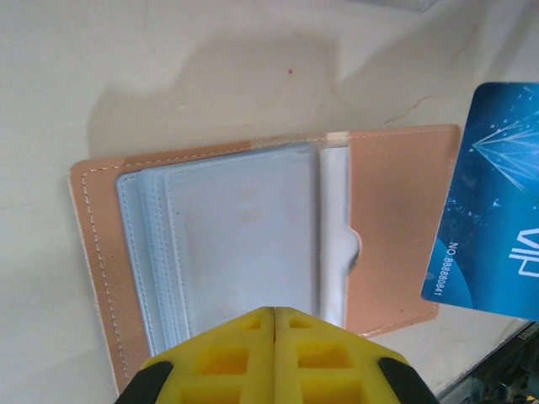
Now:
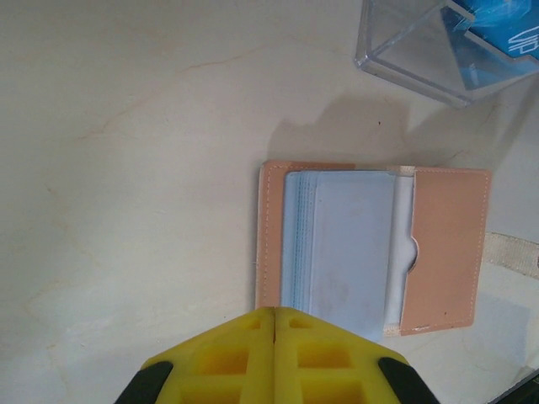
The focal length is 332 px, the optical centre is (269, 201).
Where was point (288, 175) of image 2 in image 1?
[119, 180]
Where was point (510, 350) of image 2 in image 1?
[494, 314]
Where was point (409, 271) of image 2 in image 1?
[350, 270]
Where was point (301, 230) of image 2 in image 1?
[158, 255]
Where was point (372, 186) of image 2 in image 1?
[272, 174]
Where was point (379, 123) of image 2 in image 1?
[289, 72]
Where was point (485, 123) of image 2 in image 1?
[464, 51]
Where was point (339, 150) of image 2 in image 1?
[223, 122]
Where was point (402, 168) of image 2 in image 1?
[330, 136]
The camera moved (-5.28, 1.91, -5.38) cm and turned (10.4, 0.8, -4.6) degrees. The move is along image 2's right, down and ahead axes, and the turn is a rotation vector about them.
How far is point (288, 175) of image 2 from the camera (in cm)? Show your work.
Same point in image 1: (119, 180)
Lens distortion: small
Without the rotation = (119, 180) rotated by (-10.4, -0.8, 4.6) degrees = (113, 228)
Disparity in x = 113 - 288 = -175 px
Pixels from centre = 113 - 269 = -156 px
Depth = (focal length * move right - pixels from centre * move ahead) / disparity = (332 * (-5.28) - (-156) * (-5.38)) / (-175) = (-1752.96 - 839.28) / (-175) = -2592.24 / (-175) = 14.8 cm
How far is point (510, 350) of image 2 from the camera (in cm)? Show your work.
Same point in image 1: (494, 314)
Lens distortion: small
Without the rotation = (494, 314) rotated by (-10.4, -0.8, 4.6) degrees = (494, 405)
Disparity in y = 405 - 350 = 55 px
Pixels from centre = 405 - 201 = 204 px
Depth = (focal length * move down - pixels from centre * move ahead) / disparity = (332 * 1.91 - 204 * (-5.38)) / 55 = (634.12 - (-1097.52)) / 55 = 1731.64 / 55 = 31.5 cm
